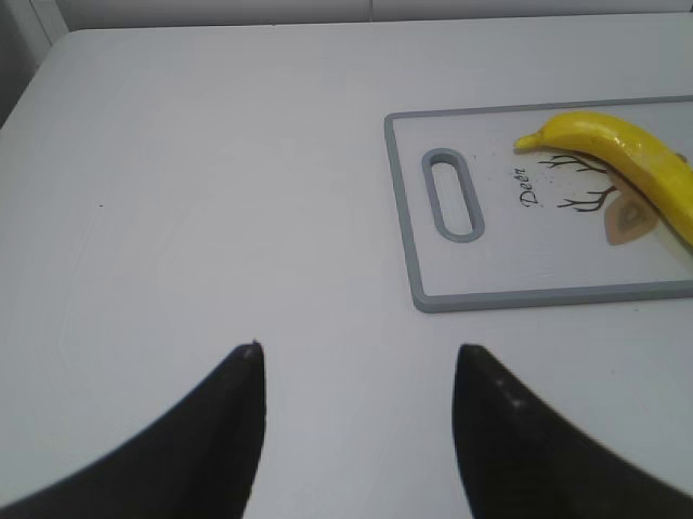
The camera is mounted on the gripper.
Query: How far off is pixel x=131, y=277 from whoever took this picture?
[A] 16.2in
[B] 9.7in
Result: [A] 16.2in
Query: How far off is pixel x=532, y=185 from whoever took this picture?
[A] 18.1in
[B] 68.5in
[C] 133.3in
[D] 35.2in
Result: [A] 18.1in
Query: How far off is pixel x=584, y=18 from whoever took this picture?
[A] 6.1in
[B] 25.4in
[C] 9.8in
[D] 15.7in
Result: [B] 25.4in
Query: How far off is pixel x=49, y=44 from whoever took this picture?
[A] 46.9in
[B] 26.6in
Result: [B] 26.6in
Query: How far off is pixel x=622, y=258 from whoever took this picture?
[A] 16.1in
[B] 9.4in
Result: [A] 16.1in
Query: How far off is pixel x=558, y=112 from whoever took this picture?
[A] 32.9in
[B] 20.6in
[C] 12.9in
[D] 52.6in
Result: [B] 20.6in
